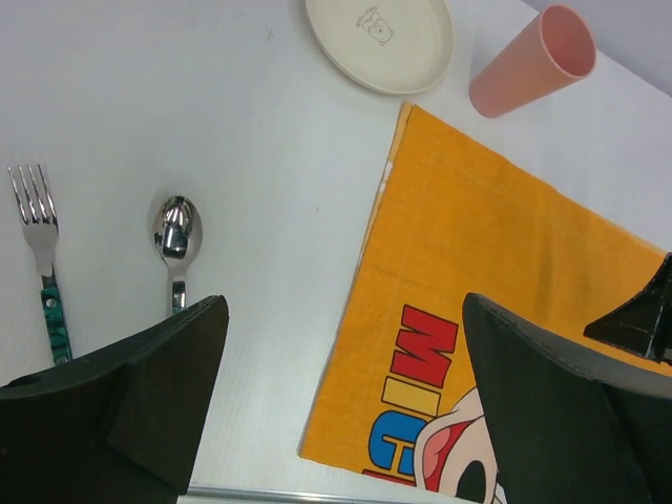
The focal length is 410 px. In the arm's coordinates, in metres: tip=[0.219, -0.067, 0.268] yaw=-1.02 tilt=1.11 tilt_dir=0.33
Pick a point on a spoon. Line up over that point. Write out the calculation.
Spoon: at (179, 228)
Spot straight below the gripper: (234, 322)
Gap right in the picture ≈ -0.055 m
Gap up in the picture ≈ 0.079 m
Picture right, in the arm's axes = (cos(yaw), sin(yaw)) = (cos(-1.02), sin(-1.02)) = (0.523, -0.852)
Picture up, in the arm's axes = (-sin(yaw), cos(yaw)) = (0.852, 0.523)
Move = gap right * picture right + gap up * picture up = -0.055 * (0.523, -0.852) + 0.079 * (0.852, 0.523) = (0.039, 0.088) m
Goal = tip + move = (0.219, -0.067) + (0.039, 0.088) = (0.258, 0.021) m
Distance to move = sqrt(0.039^2 + 0.088^2) = 0.096 m
Lined up before moving (within 0.02 m)? 0.096 >= 0.02, so no
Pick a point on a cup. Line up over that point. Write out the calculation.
Cup: at (528, 79)
Spot straight below the gripper: (234, 322)
Gap right in the picture ≈ 0.300 m
Gap up in the picture ≈ 0.272 m
Picture right, in the arm's axes = (cos(yaw), sin(yaw)) = (cos(-1.02), sin(-1.02)) = (0.523, -0.852)
Picture up, in the arm's axes = (-sin(yaw), cos(yaw)) = (0.852, 0.523)
Move = gap right * picture right + gap up * picture up = 0.300 * (0.523, -0.852) + 0.272 * (0.852, 0.523) = (0.389, -0.113) m
Goal = tip + move = (0.219, -0.067) + (0.389, -0.113) = (0.608, -0.180) m
Distance to move = sqrt(0.389^2 + (-0.113)^2) = 0.405 m
Lined up before moving (within 0.02 m)? 0.405 >= 0.02, so no
